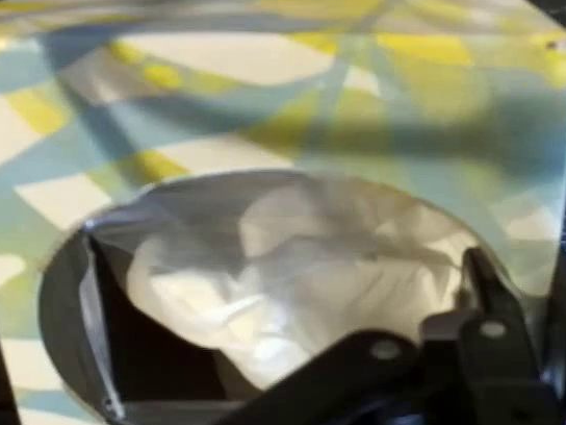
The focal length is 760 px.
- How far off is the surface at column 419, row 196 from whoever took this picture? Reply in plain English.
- In camera coordinates, the surface at column 419, row 196 has a depth of 13.8 cm.
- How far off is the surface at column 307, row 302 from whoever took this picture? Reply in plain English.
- In camera coordinates, the surface at column 307, row 302 has a depth of 16.5 cm.
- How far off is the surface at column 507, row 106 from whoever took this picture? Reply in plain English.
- In camera coordinates, the surface at column 507, row 106 has a depth of 12.8 cm.
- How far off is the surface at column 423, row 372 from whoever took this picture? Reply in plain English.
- In camera coordinates, the surface at column 423, row 372 has a depth of 12.2 cm.
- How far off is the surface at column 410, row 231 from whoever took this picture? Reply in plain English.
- In camera coordinates, the surface at column 410, row 231 has a depth of 16.5 cm.
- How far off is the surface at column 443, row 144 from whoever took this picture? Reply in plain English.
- In camera coordinates, the surface at column 443, row 144 has a depth of 13.3 cm.
